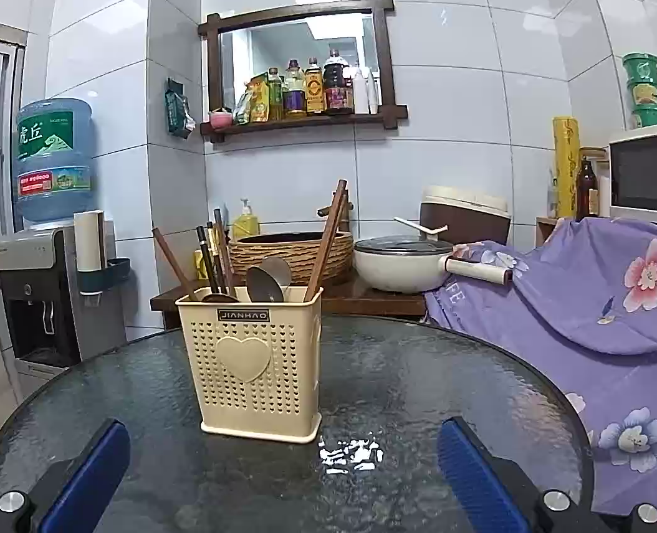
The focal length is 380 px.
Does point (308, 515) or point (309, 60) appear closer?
point (308, 515)

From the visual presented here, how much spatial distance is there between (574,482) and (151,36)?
4.854 feet

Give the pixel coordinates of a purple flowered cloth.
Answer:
(656, 330)

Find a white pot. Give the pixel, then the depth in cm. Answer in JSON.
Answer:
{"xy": [400, 262], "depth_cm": 96.2}

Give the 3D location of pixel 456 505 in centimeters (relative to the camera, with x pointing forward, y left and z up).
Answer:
(27.0, -11.7, -20.0)

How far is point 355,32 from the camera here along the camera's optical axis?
129.5cm

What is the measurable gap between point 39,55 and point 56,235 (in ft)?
2.812

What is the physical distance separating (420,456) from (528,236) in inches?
48.68

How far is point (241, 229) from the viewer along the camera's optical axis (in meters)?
1.398

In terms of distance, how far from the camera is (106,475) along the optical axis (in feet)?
0.276

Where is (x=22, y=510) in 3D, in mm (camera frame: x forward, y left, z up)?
(52, 67, -53)

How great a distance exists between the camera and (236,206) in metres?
1.469

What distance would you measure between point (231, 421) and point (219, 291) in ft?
0.486

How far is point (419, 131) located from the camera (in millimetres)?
1332

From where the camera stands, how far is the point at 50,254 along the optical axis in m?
0.842

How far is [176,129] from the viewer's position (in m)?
1.161

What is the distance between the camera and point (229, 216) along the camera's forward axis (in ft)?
4.848

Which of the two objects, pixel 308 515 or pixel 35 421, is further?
pixel 35 421
